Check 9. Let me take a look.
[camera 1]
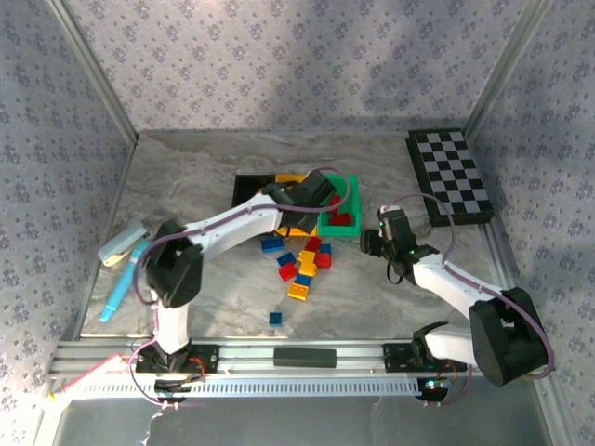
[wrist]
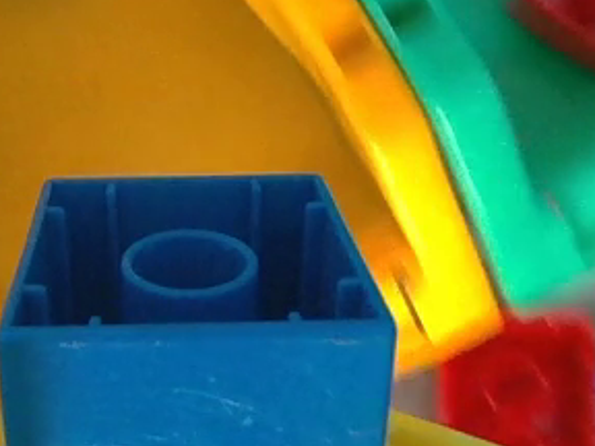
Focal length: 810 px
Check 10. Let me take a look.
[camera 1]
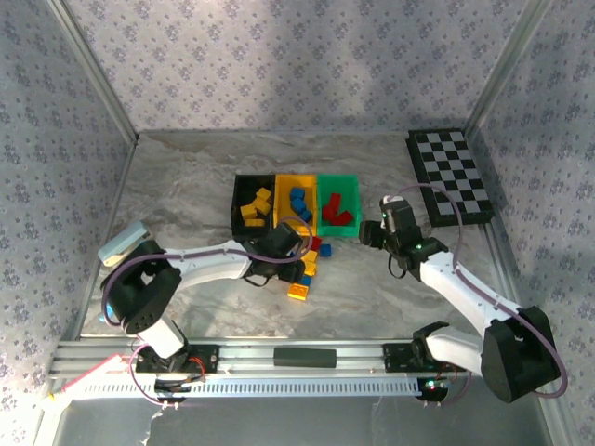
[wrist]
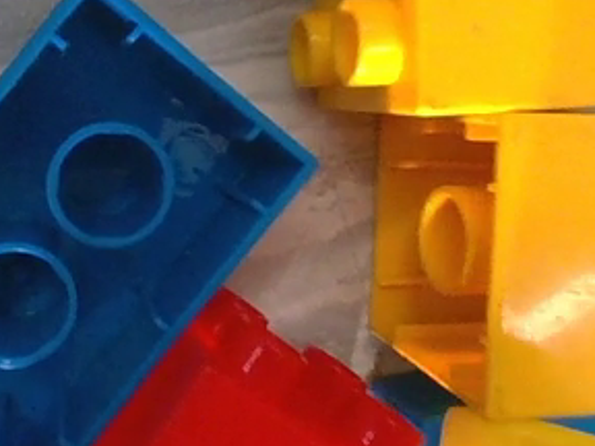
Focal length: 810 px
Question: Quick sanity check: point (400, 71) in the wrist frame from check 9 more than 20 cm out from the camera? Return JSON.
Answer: {"estimate": false}

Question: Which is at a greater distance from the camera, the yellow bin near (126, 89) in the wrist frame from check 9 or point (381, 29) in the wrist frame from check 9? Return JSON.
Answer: {"estimate": "yellow bin near (126, 89) in the wrist frame from check 9"}

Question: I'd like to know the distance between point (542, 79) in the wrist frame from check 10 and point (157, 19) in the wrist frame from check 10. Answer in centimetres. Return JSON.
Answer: {"estimate_cm": 4.7}

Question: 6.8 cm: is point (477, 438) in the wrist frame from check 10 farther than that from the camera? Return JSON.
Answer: {"estimate": true}

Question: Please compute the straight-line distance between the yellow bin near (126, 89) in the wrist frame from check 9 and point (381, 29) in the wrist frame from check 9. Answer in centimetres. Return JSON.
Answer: {"estimate_cm": 9.9}

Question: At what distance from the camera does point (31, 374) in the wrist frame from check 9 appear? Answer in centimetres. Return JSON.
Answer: {"estimate_cm": 6.4}

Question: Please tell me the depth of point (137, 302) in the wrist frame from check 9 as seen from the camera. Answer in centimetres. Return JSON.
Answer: {"estimate_cm": 7.6}

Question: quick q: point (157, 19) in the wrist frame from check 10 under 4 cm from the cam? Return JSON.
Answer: {"estimate": false}

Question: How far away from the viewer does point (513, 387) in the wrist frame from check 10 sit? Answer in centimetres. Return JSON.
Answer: {"estimate_cm": 8.9}

